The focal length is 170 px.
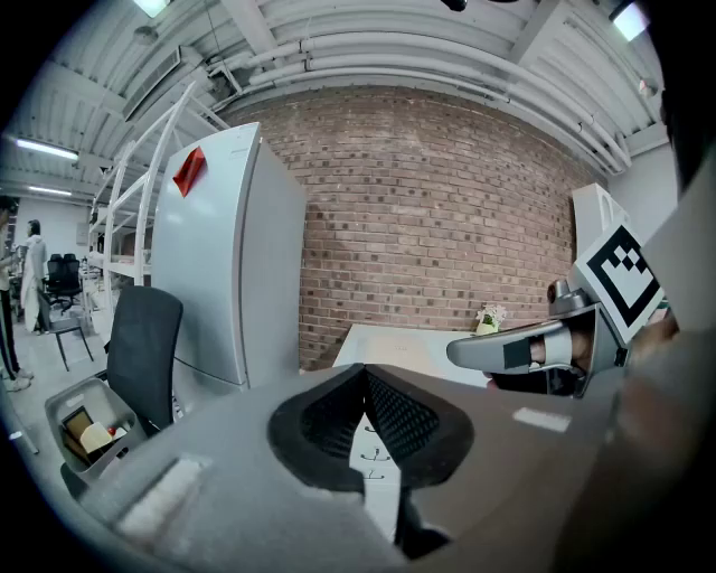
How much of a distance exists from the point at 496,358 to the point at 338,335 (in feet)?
3.20

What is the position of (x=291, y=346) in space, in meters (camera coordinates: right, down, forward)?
(-0.375, 0.342, 0.855)

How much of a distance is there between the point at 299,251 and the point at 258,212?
0.39 meters

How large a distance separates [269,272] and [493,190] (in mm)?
1371

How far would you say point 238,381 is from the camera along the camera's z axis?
1.414ft

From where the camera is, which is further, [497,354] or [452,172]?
[452,172]

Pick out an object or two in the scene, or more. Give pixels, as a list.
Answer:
- desk [385,346]

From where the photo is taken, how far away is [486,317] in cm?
80.6

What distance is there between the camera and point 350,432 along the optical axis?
8.6 centimetres

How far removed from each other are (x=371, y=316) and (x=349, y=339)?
258 mm

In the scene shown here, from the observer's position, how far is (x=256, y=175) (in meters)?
0.43

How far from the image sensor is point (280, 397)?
6.3 centimetres

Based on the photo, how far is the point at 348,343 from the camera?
0.73 m

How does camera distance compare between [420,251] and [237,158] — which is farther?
[420,251]

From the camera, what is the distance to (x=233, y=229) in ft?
1.27

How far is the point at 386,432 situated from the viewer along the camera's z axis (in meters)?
0.08

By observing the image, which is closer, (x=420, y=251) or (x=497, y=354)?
(x=497, y=354)

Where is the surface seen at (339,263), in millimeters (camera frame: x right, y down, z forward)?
(-119, -119, 967)
